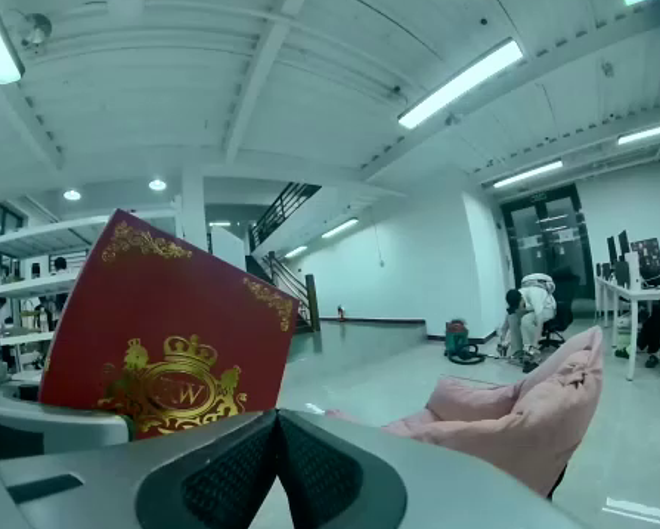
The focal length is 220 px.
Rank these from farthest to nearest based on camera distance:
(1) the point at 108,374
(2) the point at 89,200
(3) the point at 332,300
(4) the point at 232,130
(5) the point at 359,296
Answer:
1. (3) the point at 332,300
2. (5) the point at 359,296
3. (2) the point at 89,200
4. (4) the point at 232,130
5. (1) the point at 108,374

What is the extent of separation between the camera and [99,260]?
0.094 metres

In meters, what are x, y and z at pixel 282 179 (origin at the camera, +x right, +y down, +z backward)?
(-0.579, -1.118, -2.829)

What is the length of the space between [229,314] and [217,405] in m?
0.072

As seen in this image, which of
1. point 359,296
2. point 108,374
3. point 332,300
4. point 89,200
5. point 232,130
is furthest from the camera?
point 332,300

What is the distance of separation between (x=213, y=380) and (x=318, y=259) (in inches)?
249.95

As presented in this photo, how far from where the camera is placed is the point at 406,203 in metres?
4.167

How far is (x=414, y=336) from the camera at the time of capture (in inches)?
144.70

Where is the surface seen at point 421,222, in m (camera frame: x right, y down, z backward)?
(1.607, -0.754, -3.949)

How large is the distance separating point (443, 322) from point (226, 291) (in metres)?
4.083

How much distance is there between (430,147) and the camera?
295.0 centimetres

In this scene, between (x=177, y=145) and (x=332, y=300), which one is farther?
(x=332, y=300)

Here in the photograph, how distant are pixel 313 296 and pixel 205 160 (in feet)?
10.836

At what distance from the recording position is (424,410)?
867mm

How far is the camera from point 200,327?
0.134 metres

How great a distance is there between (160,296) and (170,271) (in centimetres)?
1.9

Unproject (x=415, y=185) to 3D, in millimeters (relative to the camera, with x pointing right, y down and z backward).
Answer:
(1542, -1420, -3990)

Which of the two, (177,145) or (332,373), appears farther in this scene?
(332,373)

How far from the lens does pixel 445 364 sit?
2495 millimetres

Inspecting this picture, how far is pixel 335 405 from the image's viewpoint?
177.5cm

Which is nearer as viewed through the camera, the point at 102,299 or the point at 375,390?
the point at 102,299

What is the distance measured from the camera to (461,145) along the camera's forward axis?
2935mm

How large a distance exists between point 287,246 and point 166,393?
253.93 inches
